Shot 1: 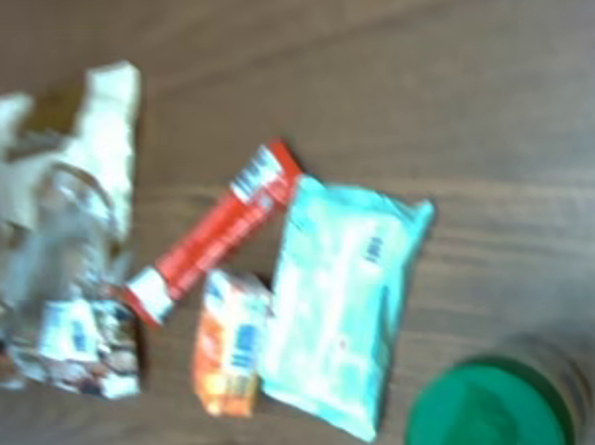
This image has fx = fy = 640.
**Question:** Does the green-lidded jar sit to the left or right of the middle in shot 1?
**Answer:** right

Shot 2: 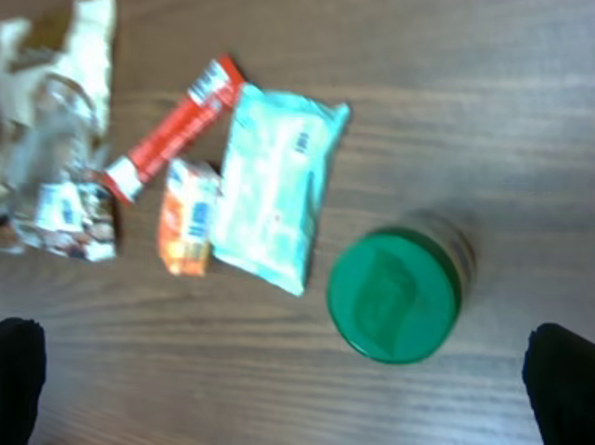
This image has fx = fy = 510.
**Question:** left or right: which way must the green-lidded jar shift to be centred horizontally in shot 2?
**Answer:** left

